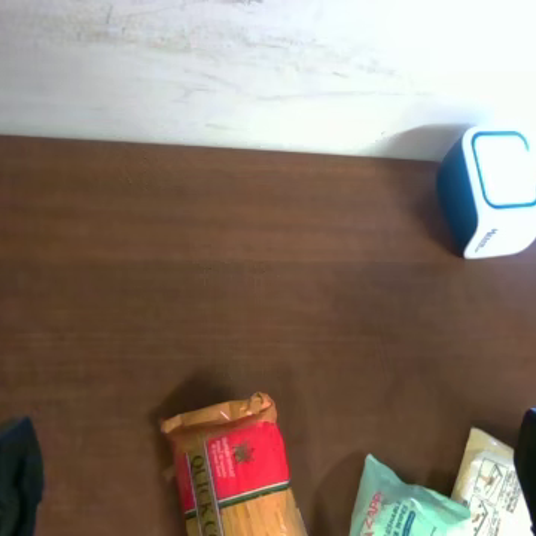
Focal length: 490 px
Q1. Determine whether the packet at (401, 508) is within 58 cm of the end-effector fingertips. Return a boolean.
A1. True

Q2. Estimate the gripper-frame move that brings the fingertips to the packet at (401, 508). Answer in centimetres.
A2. Right: 8.9 cm / down: 24.4 cm / forward: 17.2 cm.

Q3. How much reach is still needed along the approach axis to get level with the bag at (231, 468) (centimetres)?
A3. Approx. 17.1 cm.

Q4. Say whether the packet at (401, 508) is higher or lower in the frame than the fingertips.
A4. Lower.

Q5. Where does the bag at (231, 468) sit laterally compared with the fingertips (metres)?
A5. Left: 0.035 m.

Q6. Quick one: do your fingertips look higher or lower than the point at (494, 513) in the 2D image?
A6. Higher.

